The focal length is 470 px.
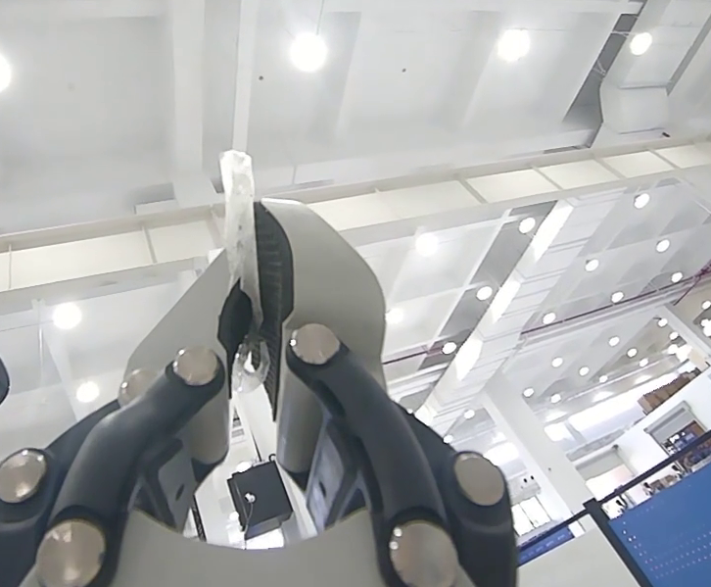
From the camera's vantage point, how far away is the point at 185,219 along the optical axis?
4102 mm

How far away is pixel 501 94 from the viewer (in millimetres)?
5543

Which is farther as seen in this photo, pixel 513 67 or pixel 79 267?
pixel 513 67

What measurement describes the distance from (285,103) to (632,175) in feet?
13.74

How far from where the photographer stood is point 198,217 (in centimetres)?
412.7

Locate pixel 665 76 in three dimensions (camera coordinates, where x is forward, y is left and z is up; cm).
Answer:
(596.8, -381.0, 260.7)

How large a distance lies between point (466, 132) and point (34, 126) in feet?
15.47

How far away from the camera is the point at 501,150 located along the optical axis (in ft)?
19.75

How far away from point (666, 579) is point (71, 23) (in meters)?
4.98

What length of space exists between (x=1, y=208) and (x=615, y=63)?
7.05 m

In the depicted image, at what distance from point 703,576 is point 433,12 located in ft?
14.67

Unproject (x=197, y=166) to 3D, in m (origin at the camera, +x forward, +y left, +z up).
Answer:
(4.322, 1.556, 1.164)

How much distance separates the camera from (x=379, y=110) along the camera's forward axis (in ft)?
16.53

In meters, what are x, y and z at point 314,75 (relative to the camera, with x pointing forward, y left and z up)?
(4.463, 0.405, 2.102)

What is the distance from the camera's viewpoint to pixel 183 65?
3.61 meters

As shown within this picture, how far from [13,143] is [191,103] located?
1.69m

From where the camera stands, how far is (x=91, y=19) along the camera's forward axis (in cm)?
327.6

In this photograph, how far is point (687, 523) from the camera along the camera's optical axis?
2.21 m

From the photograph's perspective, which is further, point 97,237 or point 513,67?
point 513,67

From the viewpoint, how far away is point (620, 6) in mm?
5204
